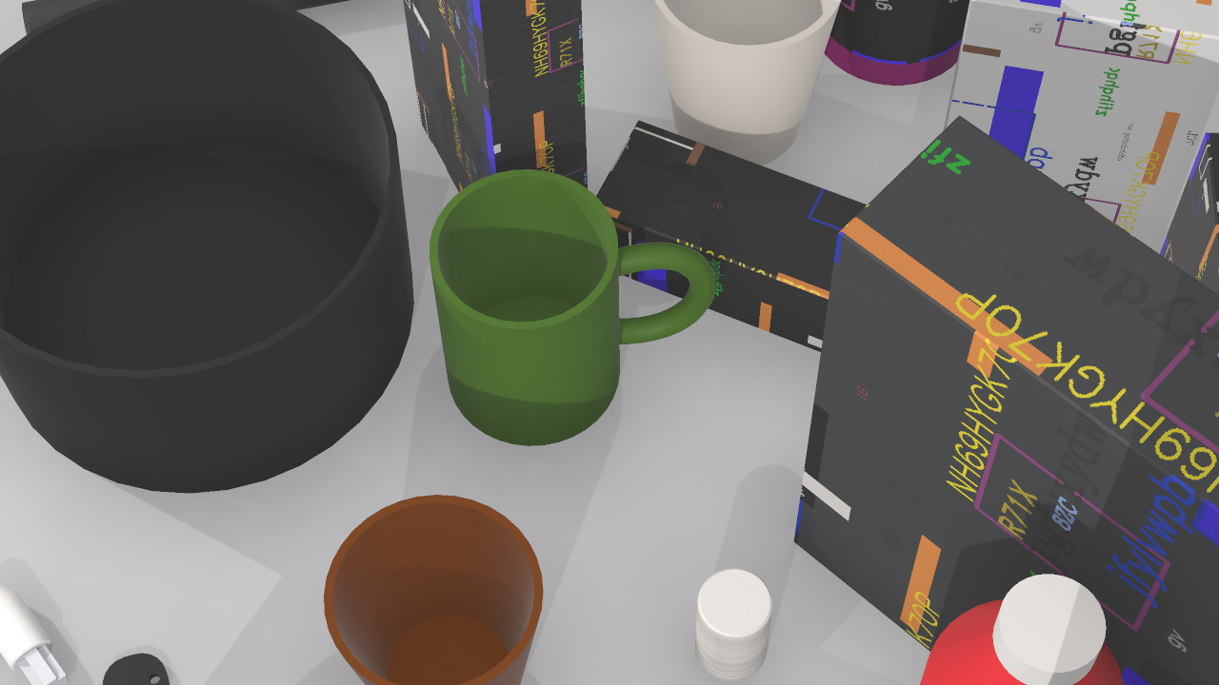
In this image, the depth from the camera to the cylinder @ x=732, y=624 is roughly 0.775 metres.
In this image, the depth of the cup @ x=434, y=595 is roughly 0.808 metres.
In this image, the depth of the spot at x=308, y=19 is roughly 0.843 metres.
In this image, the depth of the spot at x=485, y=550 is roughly 0.779 metres.
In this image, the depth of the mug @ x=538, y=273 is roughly 0.872 metres.
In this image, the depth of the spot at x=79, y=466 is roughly 0.857 metres.
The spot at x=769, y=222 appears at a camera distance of 0.859 metres.
